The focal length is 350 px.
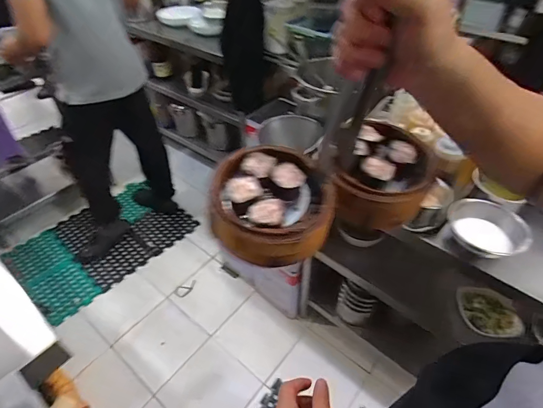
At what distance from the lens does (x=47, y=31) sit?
4.257ft

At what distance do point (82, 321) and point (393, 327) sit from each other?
1.330 meters

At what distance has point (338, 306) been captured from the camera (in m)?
1.393

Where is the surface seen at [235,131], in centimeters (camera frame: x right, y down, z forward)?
(-22.4, -44.4, 213.9)

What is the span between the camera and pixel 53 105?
6.608 ft

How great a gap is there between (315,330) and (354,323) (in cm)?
22.6

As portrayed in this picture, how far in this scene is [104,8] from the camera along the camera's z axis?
132.0 cm

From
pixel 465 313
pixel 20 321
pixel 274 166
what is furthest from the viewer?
pixel 465 313

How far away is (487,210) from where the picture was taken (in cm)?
81.6

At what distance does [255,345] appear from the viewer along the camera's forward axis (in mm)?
1477

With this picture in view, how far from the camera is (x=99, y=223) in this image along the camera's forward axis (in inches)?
79.66

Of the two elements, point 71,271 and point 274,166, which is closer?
point 274,166

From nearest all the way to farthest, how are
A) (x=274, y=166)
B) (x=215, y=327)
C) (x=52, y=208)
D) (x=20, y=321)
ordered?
1. (x=274, y=166)
2. (x=20, y=321)
3. (x=215, y=327)
4. (x=52, y=208)

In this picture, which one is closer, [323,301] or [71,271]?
[323,301]

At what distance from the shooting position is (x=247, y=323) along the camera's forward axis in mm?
1527

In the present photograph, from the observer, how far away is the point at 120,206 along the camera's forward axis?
2.079 meters

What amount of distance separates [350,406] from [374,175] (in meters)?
1.233

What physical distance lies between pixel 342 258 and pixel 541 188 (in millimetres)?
786

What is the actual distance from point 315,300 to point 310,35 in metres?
1.069

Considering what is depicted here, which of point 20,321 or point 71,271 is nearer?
point 20,321

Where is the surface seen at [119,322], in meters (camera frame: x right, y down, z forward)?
(-0.703, 0.545, 1.609)

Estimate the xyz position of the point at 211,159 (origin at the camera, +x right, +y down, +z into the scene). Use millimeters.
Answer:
(-411, -307, 2382)

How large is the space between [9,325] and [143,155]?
4.343 feet
